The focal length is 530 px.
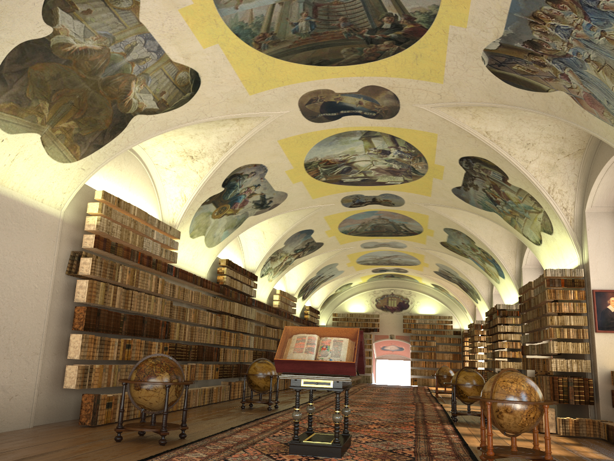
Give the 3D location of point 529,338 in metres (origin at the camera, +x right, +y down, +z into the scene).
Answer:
(6.18, 2.71, 14.75)

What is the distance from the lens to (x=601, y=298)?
12504 mm

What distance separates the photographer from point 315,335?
28.1 ft

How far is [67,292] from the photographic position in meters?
11.1

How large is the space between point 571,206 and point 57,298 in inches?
474

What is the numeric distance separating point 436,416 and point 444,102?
8.69 m

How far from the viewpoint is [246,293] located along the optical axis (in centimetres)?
2115

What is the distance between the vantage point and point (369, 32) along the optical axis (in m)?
9.95

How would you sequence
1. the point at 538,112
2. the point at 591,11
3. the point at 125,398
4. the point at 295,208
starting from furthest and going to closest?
the point at 295,208 → the point at 125,398 → the point at 538,112 → the point at 591,11

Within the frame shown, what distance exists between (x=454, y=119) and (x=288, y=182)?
21.0 ft

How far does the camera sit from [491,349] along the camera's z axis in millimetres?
22241

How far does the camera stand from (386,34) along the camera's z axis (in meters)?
9.95

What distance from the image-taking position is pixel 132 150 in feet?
45.1

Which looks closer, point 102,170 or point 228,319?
point 102,170

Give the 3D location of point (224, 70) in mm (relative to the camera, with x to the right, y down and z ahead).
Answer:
(-1686, -3485, 10870)

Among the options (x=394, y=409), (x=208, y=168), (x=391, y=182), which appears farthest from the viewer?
(x=391, y=182)

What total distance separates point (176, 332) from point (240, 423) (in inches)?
154

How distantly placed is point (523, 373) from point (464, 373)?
23.4ft

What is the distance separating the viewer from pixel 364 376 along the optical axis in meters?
36.8

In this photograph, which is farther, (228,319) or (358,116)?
(228,319)

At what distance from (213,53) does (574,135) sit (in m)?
8.13

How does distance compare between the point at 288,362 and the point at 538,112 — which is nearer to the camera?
the point at 288,362

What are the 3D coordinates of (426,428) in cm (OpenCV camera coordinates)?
(271, 426, 1211)
